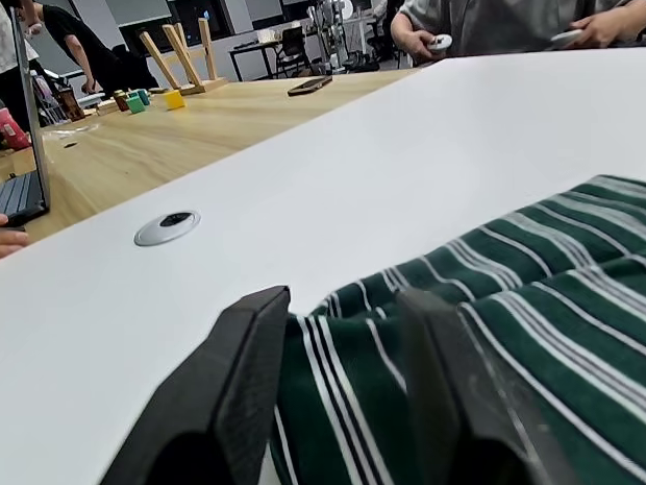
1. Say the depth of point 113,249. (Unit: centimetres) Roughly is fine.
27 cm
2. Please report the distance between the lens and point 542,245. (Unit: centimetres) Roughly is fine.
14 cm
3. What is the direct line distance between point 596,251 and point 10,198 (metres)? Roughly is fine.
0.66 m
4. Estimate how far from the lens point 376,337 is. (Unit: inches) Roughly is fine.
5 in
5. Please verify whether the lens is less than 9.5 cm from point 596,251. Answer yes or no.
no
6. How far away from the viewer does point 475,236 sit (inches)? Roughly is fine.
6 in
